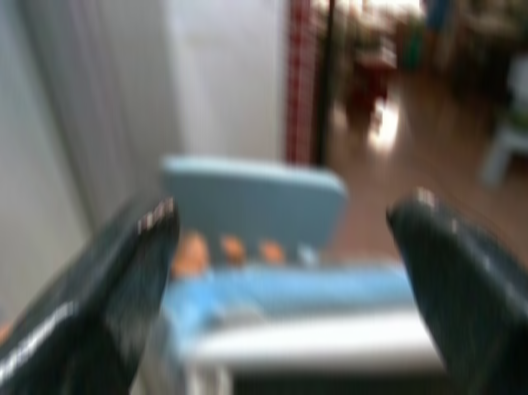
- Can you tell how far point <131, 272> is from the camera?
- ~6.8 cm
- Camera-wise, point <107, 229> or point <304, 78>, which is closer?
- point <107, 229>
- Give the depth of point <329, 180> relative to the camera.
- ~58.9 cm
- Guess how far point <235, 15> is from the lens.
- ~82.8 cm
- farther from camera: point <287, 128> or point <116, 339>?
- point <287, 128>
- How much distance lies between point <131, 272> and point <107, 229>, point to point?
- ~1.4 cm
